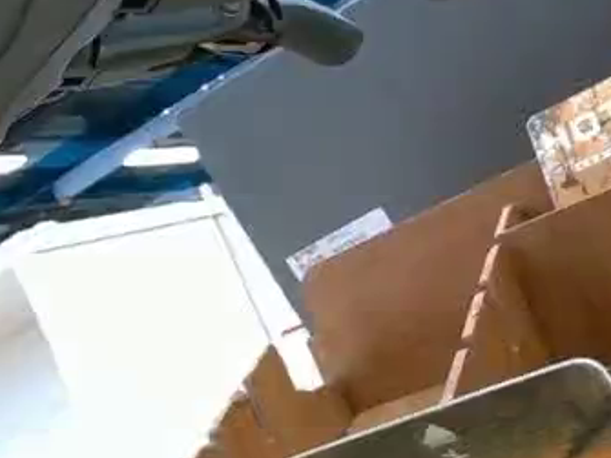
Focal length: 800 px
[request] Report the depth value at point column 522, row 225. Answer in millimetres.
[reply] 209 millimetres or so.
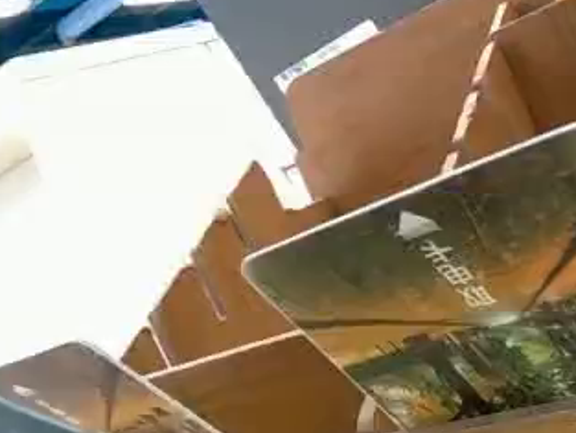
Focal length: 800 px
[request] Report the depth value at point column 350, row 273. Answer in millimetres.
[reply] 93 millimetres or so.
